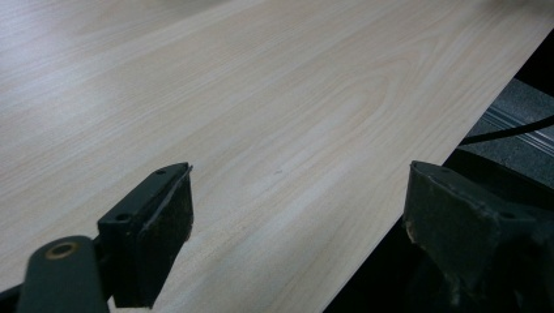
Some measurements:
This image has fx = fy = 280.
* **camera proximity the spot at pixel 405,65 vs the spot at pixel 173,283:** spot at pixel 173,283
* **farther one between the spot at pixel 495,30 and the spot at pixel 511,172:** spot at pixel 511,172
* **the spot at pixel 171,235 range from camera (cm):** 7.9
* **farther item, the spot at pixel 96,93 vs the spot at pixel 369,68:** spot at pixel 369,68
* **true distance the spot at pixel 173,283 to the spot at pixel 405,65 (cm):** 20.3
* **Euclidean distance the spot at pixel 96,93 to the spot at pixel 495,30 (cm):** 31.7
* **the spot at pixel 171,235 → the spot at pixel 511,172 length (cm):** 37.7
